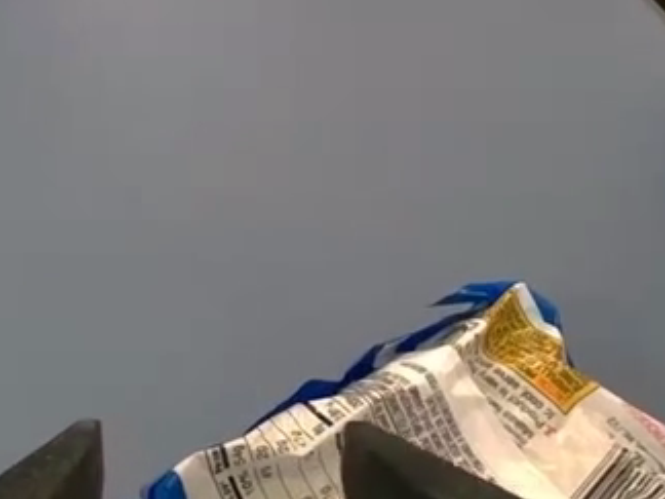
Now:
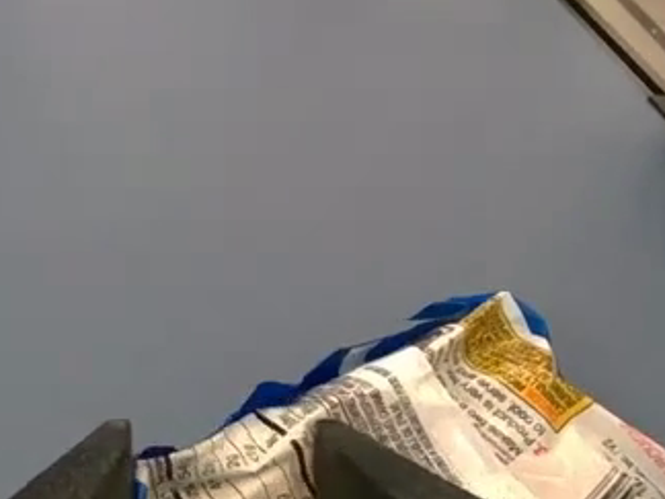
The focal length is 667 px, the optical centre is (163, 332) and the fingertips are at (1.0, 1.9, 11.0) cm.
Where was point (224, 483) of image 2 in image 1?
[275, 470]
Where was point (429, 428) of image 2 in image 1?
[459, 418]
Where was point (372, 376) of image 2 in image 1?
[409, 373]
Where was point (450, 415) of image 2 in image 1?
[476, 405]
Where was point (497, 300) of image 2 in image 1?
[514, 292]
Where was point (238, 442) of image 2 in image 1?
[286, 428]
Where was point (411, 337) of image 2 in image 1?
[438, 331]
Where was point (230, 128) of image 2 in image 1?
[274, 132]
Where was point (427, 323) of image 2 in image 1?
[452, 316]
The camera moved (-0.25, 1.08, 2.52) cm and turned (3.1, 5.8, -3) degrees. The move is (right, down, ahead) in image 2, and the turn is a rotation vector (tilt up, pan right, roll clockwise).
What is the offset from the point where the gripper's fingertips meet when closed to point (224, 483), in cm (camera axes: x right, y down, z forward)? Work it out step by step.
In image 1: (275, 470)
Lens distortion: small
Corrected for the turn = (275, 470) rotated by (-3.1, -5.8, 3) degrees = (199, 510)
Disparity in y = 510 - 483 = 27 px
Pixels from centre = 510 - 332 = 178 px
Depth = (focal length * move down - pixels from centre * move ahead) / disparity = (667 * 1.08 - 178 * 2.52) / 27 = (720.36 - 448.56) / 27 = 271.8 / 27 = 10.1 cm
Right of the camera = (x - centre x) * depth / focal length = (224 - 163) * 10.1 / 667 = 0.9 cm
Down from the camera = (y - centre y) * depth / focal length = (483 - 332) * 10.1 / 667 = 2.3 cm
From the fingertips = (right, down, depth) - fingertips = (0.9, 2.3, 10.1) - (1.0, 1.9, 11.0) = (-0.1, 0.4, -0.9) cm
Between the fingers? yes
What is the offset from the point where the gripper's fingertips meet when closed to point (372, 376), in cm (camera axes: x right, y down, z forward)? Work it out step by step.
In image 1: (409, 373)
Lens distortion: small
Corrected for the turn = (409, 373) rotated by (-3.1, -5.8, 3) degrees = (333, 418)
Disparity in y = 418 - 376 = 42 px
Pixels from centre = 418 - 332 = 86 px
Depth = (focal length * move down - pixels from centre * move ahead) / disparity = (667 * 1.08 - 86 * 2.52) / 42 = (720.36 - 216.72) / 42 = 503.64 / 42 = 12.0 cm
Right of the camera = (x - centre x) * depth / focal length = (372 - 163) * 12.0 / 667 = 3.8 cm
Down from the camera = (y - centre y) * depth / focal length = (376 - 332) * 12.0 / 667 = 0.8 cm
From the fingertips = (right, down, depth) - fingertips = (3.8, 0.8, 12.0) - (1.0, 1.9, 11.0) = (2.8, -1.1, 1.0) cm
Between the fingers? maybe
